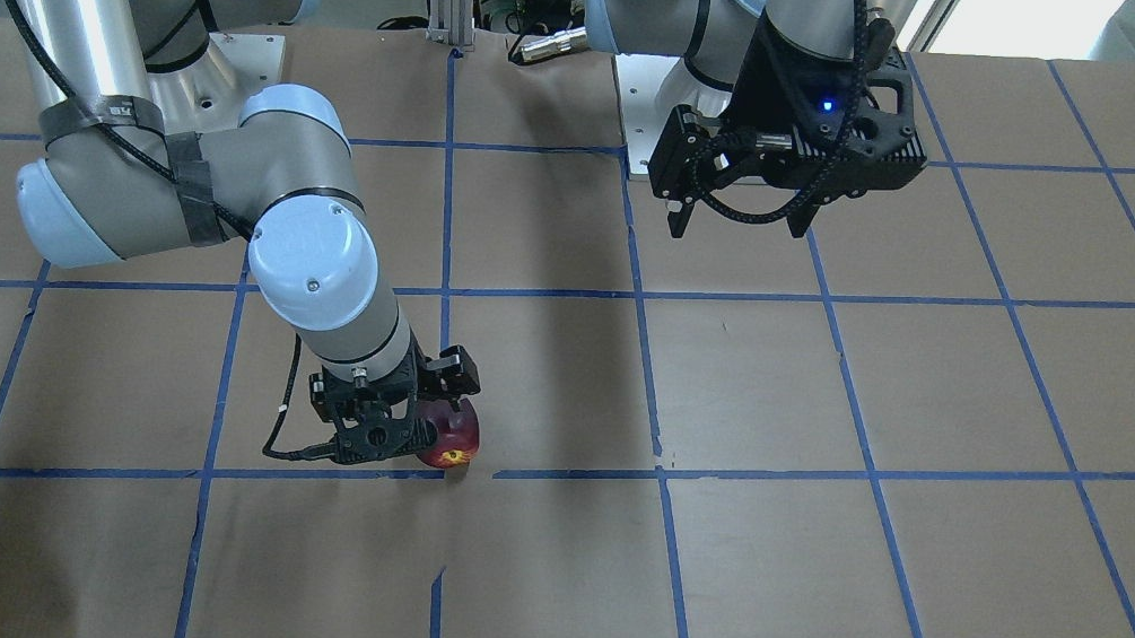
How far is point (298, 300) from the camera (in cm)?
49.3
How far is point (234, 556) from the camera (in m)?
0.798
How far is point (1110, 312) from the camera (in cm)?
99.9
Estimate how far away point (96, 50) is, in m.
0.532
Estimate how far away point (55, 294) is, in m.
0.944
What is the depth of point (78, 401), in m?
0.873
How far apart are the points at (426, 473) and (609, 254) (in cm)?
37.5
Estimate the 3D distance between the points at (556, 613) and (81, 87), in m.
0.607
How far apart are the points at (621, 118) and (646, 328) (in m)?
0.351
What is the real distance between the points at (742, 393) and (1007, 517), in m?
0.309
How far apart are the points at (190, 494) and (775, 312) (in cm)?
71.5
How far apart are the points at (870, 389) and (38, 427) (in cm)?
94.6
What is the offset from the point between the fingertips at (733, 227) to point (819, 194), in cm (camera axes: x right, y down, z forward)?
4.7, -1.6, -4.3
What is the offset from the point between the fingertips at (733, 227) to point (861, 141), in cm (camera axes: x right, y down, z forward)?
1.4, -1.5, -18.0
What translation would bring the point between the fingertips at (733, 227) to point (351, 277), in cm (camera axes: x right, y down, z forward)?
-26.8, 4.7, -9.2
